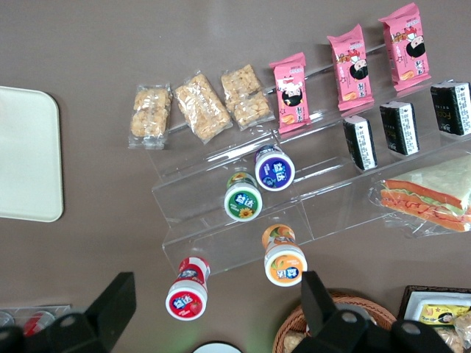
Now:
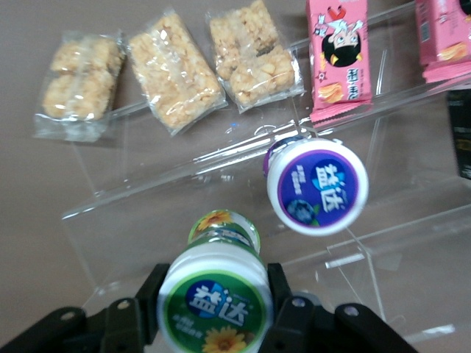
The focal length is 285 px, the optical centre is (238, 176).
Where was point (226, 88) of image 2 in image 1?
[232, 116]
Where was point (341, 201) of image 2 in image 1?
[284, 177]
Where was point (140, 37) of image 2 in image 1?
[182, 88]
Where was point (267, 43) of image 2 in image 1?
[254, 90]
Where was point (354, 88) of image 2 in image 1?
[300, 116]
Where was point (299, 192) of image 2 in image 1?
[267, 174]
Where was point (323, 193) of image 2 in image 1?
[277, 174]
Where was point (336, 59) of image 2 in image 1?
[289, 102]
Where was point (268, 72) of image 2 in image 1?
[255, 109]
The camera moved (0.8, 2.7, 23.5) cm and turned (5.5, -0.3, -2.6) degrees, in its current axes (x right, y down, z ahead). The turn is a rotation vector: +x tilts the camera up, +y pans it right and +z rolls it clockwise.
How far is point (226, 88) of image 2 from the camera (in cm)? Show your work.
Same point in image 1: (232, 116)
Lens distortion: small
With the camera's turn undone = (232, 116) rotated by (-5.5, 0.3, 2.6) degrees = (236, 144)
Parallax in y = 144 − 88 = 56 px
Pixels from centre = 144 − 176 = -32 px
Depth = (focal length × move down − pixels from centre × move ahead) ÷ parallax = (285 × 2.7 − (-32) × 23.5) ÷ 56 = (769.5 − (-752)) ÷ 56 = 1521.5 ÷ 56 = 27.2 cm
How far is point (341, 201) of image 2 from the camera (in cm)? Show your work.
Same point in image 1: (284, 177)
Lens distortion: small
With the camera's turn undone = (284, 177) rotated by (-5.5, 0.3, 2.6) degrees = (285, 207)
Parallax in x = 285 − 341 = -56 px
Pixels from centre = 285 − 238 = 47 px
Depth = (focal length × move right − pixels from centre × move ahead) ÷ parallax = (285 × 0.8 − 47 × 23.5) ÷ (-56) = (228 − 1104.5) ÷ (-56) = -876.5 ÷ (-56) = 15.7 cm
